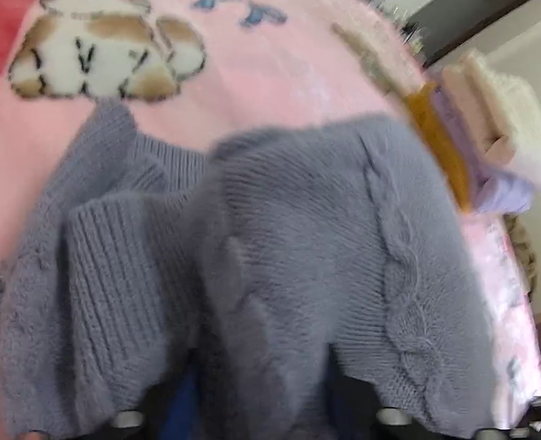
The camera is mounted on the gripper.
Prompt: the depth at the spot at pixel (317,238)? Measure in cm. Tell me briefly.
Response: Relative to the camera, the spot at pixel (317,238) sits at a depth of 10.9 centimeters.

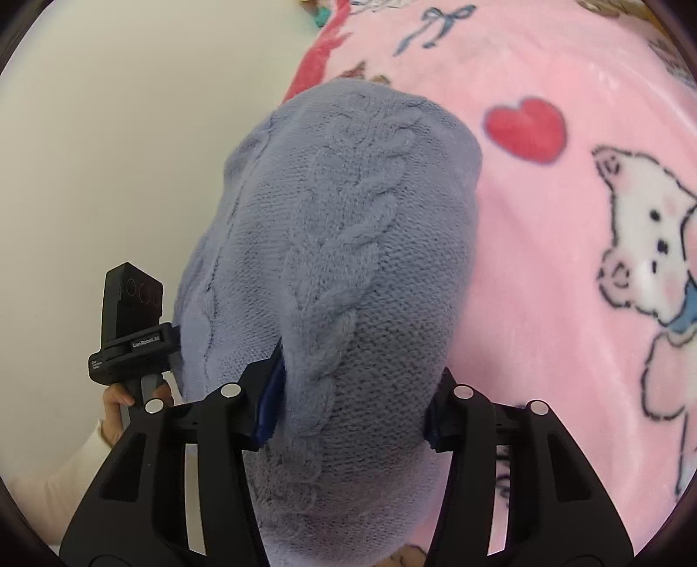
Prompt: the depth at the spot at pixel (140,380)? Measure in cm. Tell me briefly.
Response: Relative to the camera, the spot at pixel (140,380) sits at a depth of 15.9 centimeters.

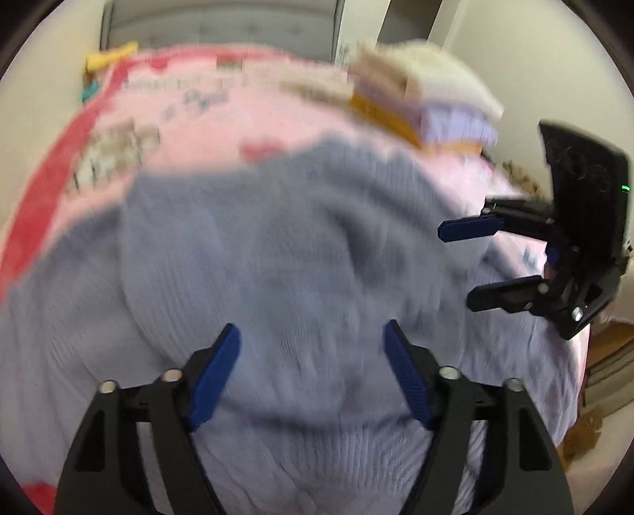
Prompt: the depth at the spot at pixel (493,170)? Measure in cm. Tell me briefly.
Response: Relative to the camera, the spot at pixel (493,170) sits at a depth of 60.5 centimeters.

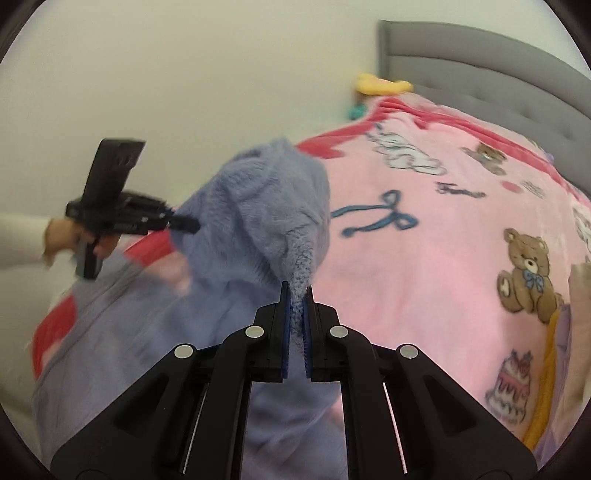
Prompt: the depth at the spot at pixel (381,115)? Measure in cm. Tell me briefly.
Response: Relative to the camera, the spot at pixel (381,115) sits at a depth of 86.4 centimeters.

